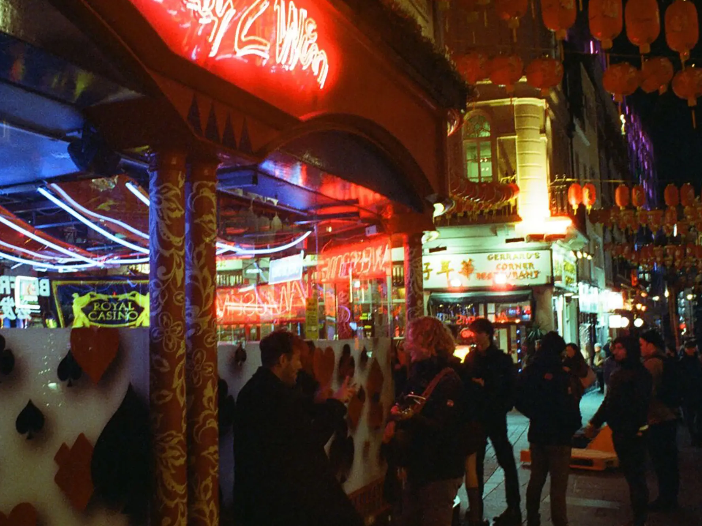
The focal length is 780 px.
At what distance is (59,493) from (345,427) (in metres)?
2.58

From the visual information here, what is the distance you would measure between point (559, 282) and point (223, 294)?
15.1 meters

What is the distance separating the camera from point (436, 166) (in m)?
10.6

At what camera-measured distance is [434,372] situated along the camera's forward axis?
5.96m

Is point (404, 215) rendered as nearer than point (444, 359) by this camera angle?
No

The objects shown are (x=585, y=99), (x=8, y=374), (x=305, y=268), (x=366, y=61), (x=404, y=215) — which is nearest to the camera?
(x=8, y=374)

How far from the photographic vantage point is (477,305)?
24588mm

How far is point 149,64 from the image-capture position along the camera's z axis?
4.73 m

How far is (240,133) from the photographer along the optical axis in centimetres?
569

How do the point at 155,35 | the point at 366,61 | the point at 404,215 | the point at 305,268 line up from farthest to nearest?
1. the point at 305,268
2. the point at 404,215
3. the point at 366,61
4. the point at 155,35

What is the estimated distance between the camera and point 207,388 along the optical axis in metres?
5.26

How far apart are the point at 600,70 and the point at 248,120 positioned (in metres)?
39.7

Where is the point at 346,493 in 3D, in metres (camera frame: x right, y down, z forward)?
(-0.04, 2.14, 7.22)

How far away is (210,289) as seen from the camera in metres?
5.38

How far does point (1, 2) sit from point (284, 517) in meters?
3.06

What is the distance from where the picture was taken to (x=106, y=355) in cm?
455

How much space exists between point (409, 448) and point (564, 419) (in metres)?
2.22

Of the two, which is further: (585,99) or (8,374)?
(585,99)

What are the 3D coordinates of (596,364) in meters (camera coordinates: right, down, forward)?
(10.33, 4.28, 33.38)

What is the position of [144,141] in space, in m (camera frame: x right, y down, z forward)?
(-1.33, -0.78, 4.93)

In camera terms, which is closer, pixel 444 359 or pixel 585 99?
pixel 444 359

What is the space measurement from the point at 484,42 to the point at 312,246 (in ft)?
44.9

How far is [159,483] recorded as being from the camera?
16.1 ft
